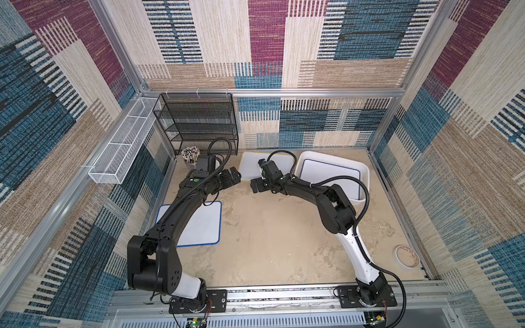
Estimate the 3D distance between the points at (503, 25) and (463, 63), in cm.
12.2
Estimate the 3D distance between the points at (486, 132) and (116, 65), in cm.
129.0
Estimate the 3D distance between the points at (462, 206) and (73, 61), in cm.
131.9
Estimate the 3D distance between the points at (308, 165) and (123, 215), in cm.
88.4
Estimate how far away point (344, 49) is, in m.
0.840
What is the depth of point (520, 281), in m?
0.550
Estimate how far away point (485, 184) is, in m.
0.624
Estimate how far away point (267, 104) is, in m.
1.045
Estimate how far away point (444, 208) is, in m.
0.773
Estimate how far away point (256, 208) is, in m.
1.006
